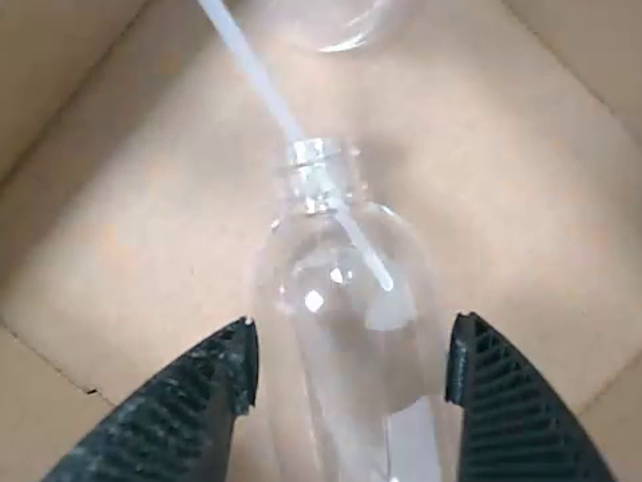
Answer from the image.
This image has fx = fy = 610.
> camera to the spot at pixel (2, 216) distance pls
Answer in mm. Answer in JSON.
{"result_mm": 143}
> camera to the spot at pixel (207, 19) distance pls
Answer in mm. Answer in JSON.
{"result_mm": 140}
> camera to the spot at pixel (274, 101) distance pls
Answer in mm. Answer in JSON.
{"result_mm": 142}
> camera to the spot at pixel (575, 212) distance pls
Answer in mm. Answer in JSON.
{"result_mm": 152}
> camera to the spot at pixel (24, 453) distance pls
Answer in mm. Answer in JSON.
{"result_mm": 124}
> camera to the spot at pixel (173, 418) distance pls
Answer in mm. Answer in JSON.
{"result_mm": 101}
